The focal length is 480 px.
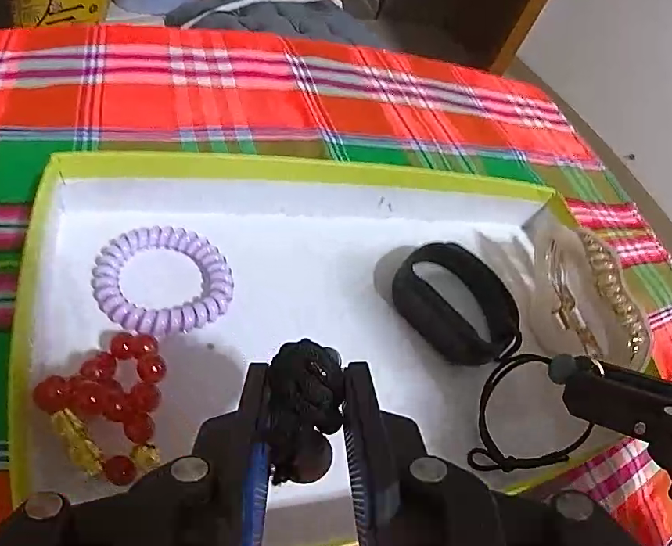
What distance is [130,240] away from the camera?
0.183m

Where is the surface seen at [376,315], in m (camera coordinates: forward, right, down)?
(0.210, 0.018, 0.019)

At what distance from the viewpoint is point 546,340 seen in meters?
0.233

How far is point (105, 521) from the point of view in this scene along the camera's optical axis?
6.4 centimetres

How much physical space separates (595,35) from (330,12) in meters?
1.280

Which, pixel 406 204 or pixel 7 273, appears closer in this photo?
pixel 7 273

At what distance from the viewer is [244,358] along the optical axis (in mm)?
176

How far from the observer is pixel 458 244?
0.235m

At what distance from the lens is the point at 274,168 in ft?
0.677

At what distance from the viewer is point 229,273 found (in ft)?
0.630

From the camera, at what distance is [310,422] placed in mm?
105

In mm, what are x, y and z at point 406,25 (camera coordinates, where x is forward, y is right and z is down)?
(1842, 311, -1048)

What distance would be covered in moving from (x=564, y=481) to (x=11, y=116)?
33.4cm

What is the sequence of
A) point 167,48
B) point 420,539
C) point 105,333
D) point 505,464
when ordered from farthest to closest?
point 167,48, point 505,464, point 105,333, point 420,539

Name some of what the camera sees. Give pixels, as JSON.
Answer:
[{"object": "black band", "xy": [454, 311]}, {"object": "black knotted hair tie", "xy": [306, 393]}, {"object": "purple coil hair tie", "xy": [163, 280]}, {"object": "red bead bracelet", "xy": [106, 409]}]

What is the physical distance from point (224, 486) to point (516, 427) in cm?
16.5

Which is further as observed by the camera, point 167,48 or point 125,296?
point 167,48

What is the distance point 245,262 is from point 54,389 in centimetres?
10.1
